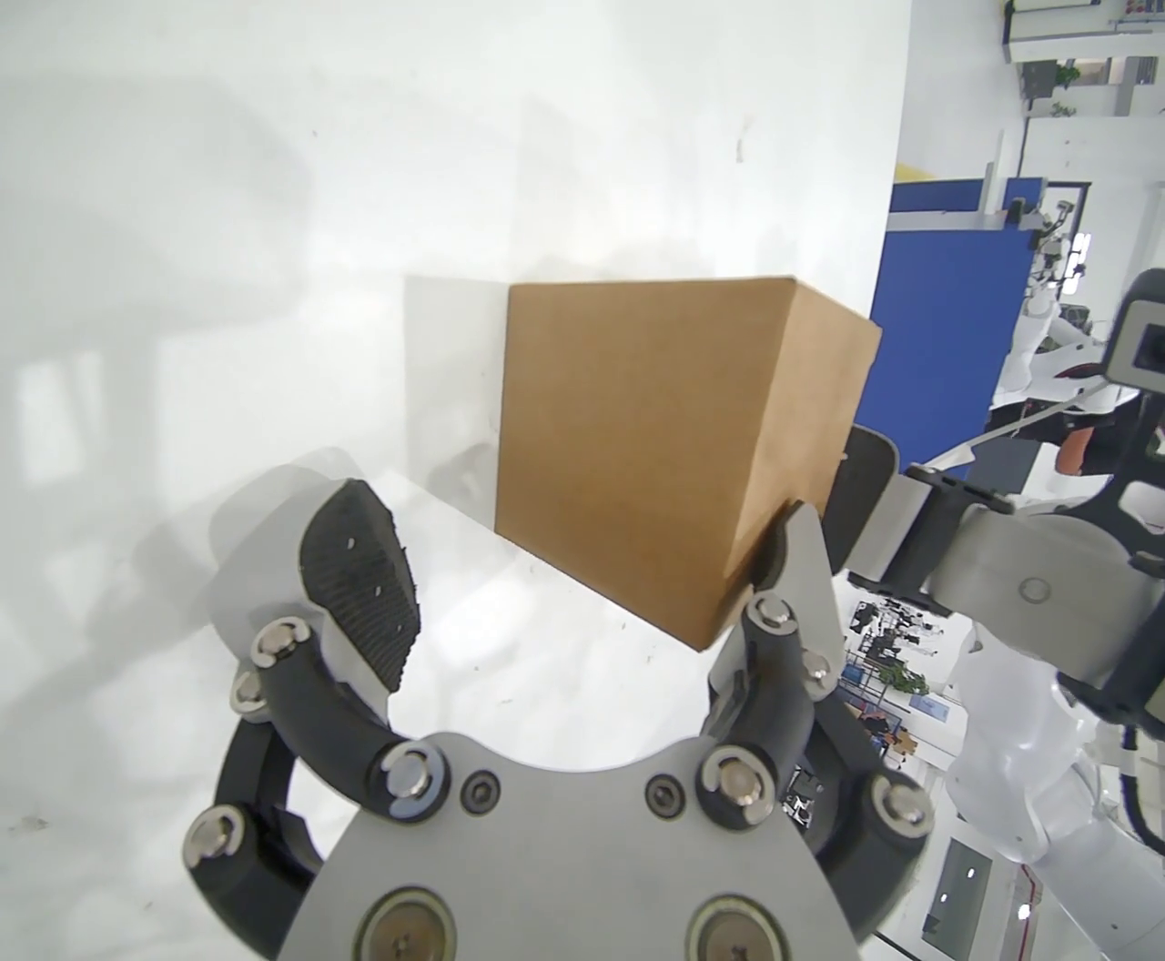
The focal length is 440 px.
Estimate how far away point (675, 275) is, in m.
0.185
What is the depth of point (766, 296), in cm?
8.8
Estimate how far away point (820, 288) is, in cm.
30.5
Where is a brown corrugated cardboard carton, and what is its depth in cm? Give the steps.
Location: (669, 415)
Edges: (603, 593), (706, 281)
Size in pixels = sqrt((706 - 603)^2 + (593 - 281)^2) = 329 px
True size: about 8.3 cm
Depth = focal length * true size / size in pixels = 440 * 8.3 / 329 = 11.1 cm
